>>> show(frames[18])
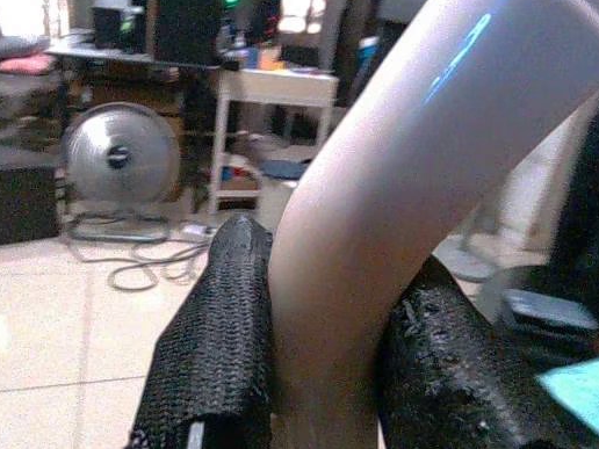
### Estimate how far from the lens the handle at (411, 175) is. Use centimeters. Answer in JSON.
{"answer_cm": 6}

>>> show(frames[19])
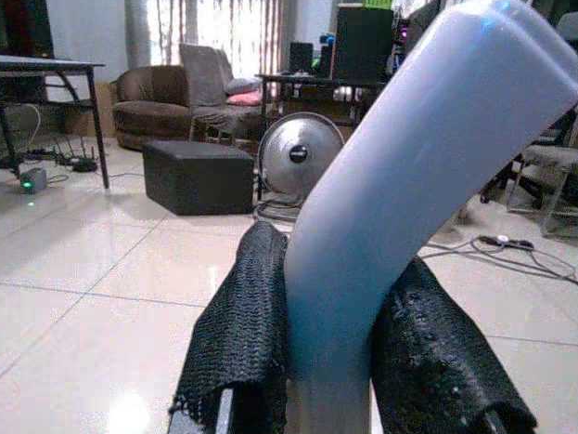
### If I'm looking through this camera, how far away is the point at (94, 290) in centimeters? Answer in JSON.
{"answer_cm": 113}

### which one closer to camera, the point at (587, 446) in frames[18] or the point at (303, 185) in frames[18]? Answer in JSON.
{"answer": "point at (303, 185) in frames[18]"}

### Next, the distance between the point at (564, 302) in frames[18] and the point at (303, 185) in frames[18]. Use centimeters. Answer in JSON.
{"answer_cm": 104}

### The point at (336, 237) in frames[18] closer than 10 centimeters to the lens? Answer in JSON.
{"answer": true}

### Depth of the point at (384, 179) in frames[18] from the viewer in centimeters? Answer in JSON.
{"answer_cm": 6}

